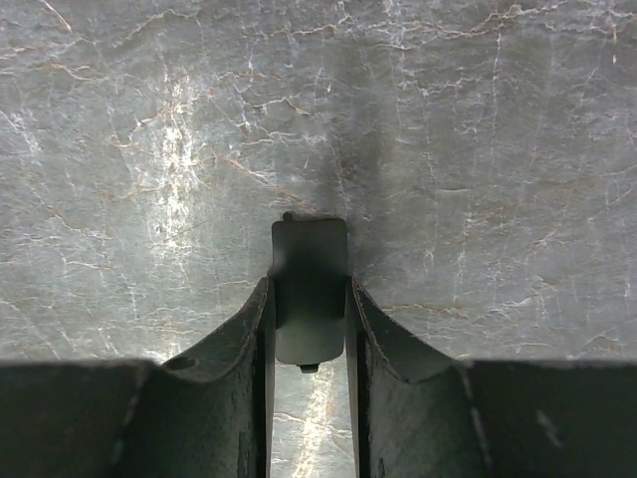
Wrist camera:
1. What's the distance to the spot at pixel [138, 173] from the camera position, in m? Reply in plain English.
Seen from the camera, the spot at pixel [138, 173] lies at a depth of 0.136 m.
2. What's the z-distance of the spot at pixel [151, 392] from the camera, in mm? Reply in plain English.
In this image, the depth of the spot at pixel [151, 392] is roughly 39 mm.
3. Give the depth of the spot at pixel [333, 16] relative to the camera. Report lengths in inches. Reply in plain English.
The camera is separated from the spot at pixel [333, 16] by 4.7 in.
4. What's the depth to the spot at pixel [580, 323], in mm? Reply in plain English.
The distance from the camera to the spot at pixel [580, 323] is 159 mm.
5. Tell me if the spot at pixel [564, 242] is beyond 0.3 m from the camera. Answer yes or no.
No
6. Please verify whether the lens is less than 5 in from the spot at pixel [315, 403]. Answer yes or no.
No
